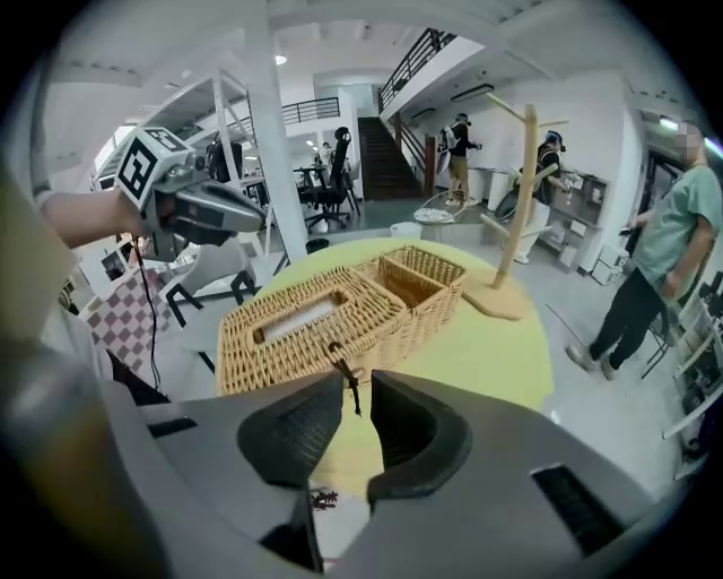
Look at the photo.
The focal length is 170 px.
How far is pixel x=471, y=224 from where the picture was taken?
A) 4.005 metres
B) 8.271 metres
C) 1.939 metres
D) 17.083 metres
C
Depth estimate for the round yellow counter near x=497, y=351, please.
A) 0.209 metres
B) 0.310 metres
A
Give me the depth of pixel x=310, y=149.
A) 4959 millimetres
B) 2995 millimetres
A
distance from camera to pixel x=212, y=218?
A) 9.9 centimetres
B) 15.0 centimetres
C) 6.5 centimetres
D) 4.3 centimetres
B
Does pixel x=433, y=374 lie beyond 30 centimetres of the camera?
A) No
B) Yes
A
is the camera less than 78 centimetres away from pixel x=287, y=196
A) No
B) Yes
A
